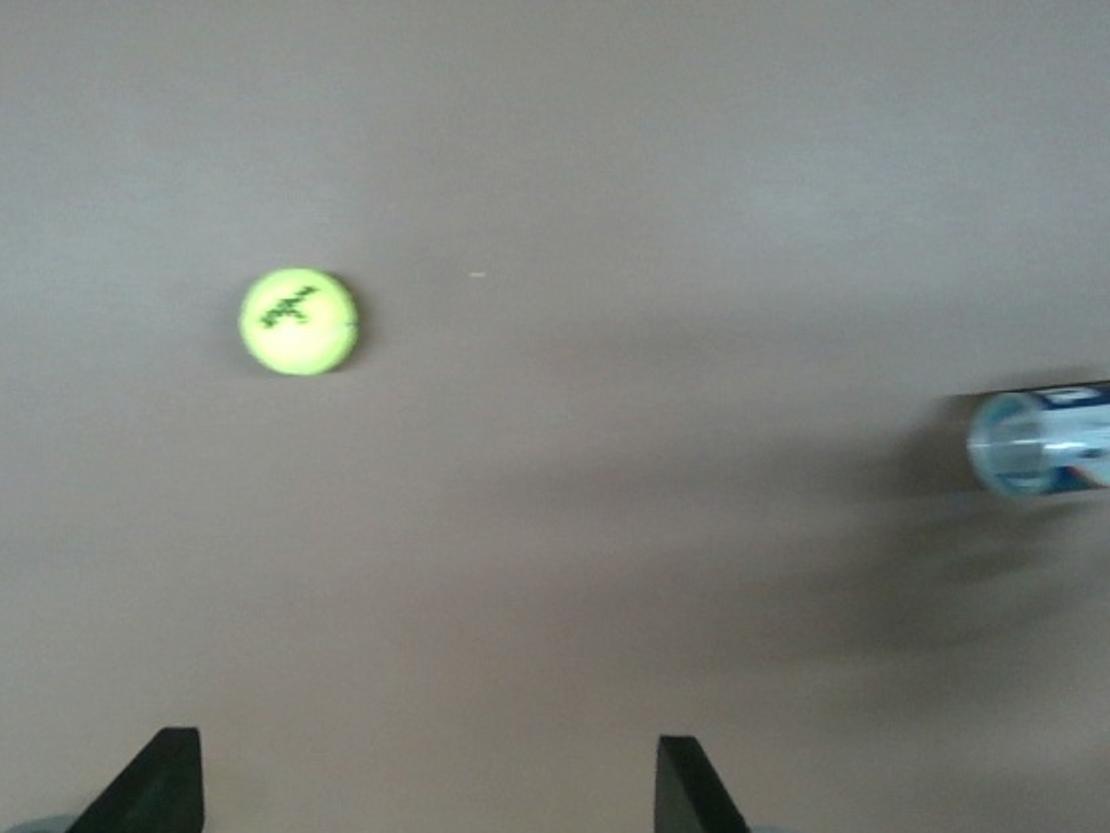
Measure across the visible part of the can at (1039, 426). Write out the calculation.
Actual size ≈ 7.4 cm
Endpoints: (1039, 389), (1039, 495)
Size in the image = 495 − 389 = 106 px
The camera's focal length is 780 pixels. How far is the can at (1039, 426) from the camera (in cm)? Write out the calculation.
Distance from the camera = focal length × actual size ÷ size in the image = 780 × 7.4 ÷ 106 = 54.5 cm
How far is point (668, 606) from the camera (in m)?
0.604
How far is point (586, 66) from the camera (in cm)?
50.4
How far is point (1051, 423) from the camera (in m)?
0.518
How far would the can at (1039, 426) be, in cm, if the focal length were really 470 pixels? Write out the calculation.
Distance from the camera = focal length × actual size ÷ size in the image = 470 × 7.4 ÷ 106 = 32.8 cm
